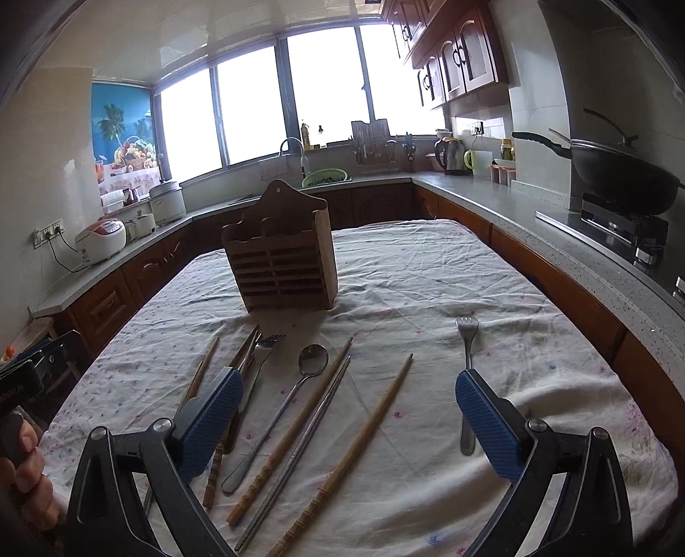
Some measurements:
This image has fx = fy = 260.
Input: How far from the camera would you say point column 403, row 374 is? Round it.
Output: Approximately 25cm.
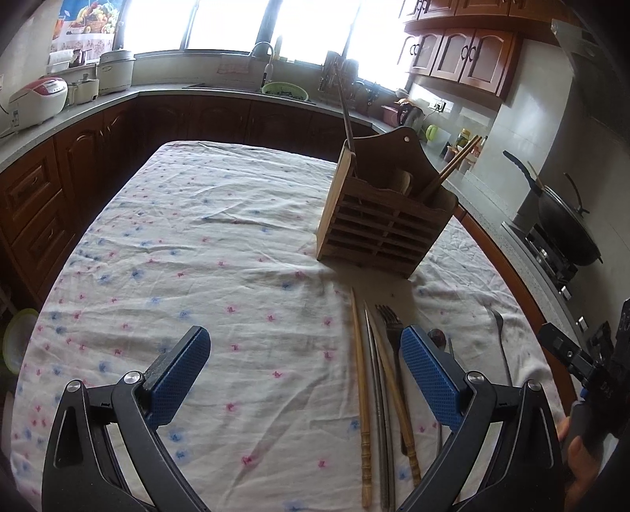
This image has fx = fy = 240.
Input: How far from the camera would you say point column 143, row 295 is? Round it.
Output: Approximately 20cm.
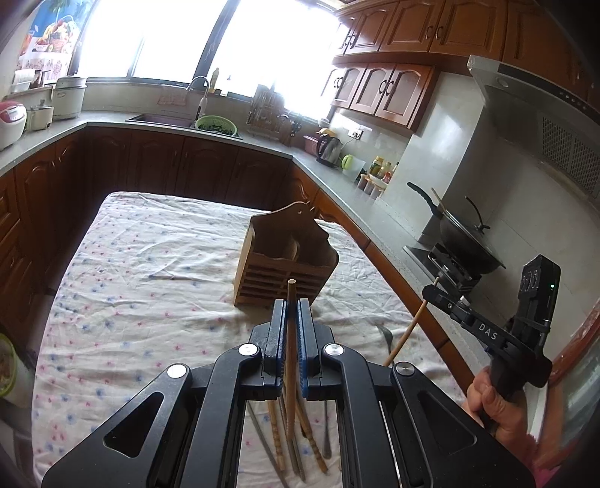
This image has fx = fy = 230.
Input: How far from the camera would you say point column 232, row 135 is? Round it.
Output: Approximately 142cm.
